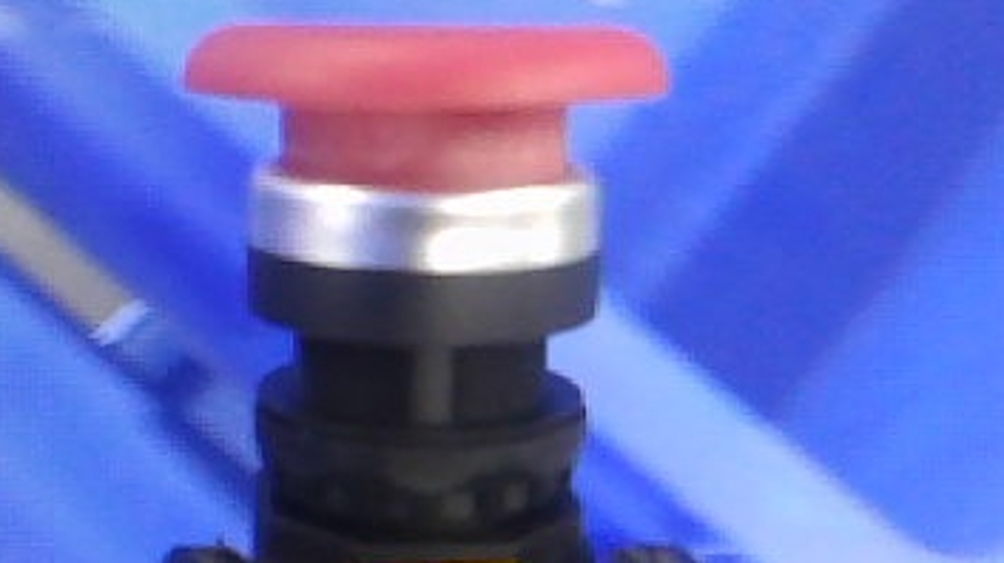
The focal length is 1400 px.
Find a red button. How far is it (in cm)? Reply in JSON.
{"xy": [396, 106], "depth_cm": 10.1}
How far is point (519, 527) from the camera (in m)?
0.114
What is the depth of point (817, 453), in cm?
31.8
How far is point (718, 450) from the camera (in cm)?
18.4
